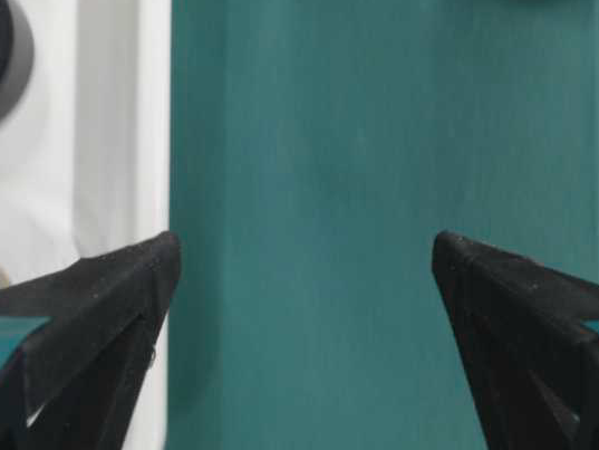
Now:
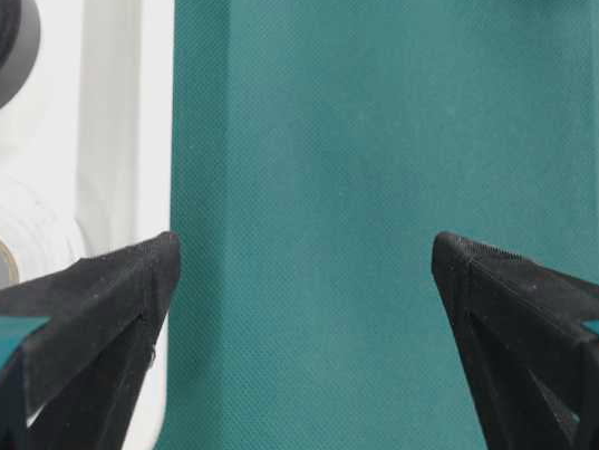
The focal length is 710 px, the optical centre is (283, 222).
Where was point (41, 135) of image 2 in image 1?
[38, 153]
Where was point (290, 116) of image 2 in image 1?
[289, 135]
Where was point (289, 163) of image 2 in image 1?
[288, 182]
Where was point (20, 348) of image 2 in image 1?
on the gripper
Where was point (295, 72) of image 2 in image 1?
[294, 89]
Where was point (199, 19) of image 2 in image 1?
[197, 35]
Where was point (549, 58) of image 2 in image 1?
[551, 77]
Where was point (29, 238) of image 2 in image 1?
[26, 261]
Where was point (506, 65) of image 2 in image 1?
[508, 83]
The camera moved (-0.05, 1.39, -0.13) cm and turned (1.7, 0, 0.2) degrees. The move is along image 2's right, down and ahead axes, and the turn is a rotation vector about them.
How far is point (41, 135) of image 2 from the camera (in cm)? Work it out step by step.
Same point in image 1: (38, 153)
Lens distortion: small
With the camera's turn undone = (38, 153) rotated by (-1.7, 0, -0.2) degrees = (38, 175)
Shift in y = 175 - 135 = 40 px
Pixels from centre = 175 - 222 = -47 px
Depth = (focal length × move down - pixels from centre × move ahead) / shift = (710 × 1.39 - (-47) × (-0.13)) / 40 = (986.9 - 6.11) / 40 = 980.79 / 40 = 24.5 cm
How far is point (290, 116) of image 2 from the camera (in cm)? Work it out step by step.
Same point in image 1: (289, 135)
Lens distortion: small
With the camera's turn undone = (289, 135) rotated by (-1.7, 0, -0.2) degrees = (289, 156)
Shift in y = 156 - 116 = 40 px
Pixels from centre = 156 - 222 = -66 px
Depth = (focal length × move down - pixels from centre × move ahead) / shift = (710 × 1.39 - (-66) × (-0.13)) / 40 = (986.9 - 8.58) / 40 = 978.32 / 40 = 24.5 cm
